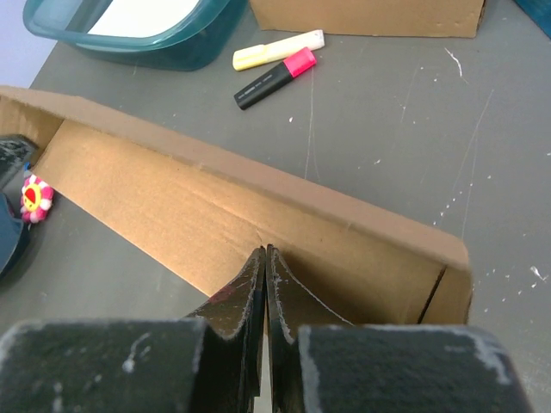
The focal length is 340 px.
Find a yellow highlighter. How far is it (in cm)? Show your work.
Position in the image: (259, 55)
Edges: (232, 62), (323, 37)
Apparent span = √((323 - 232)² + (62 - 37)²) = 94 px
True span ≈ 11.6 cm
Distance from the camera = focal length × true span / apparent span = 340 × 11.6 / 94 = 42.0 cm
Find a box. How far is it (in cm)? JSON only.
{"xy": [195, 204], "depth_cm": 17.1}
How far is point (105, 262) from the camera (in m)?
0.410
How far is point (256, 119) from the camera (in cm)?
40.5
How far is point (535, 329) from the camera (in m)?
0.253
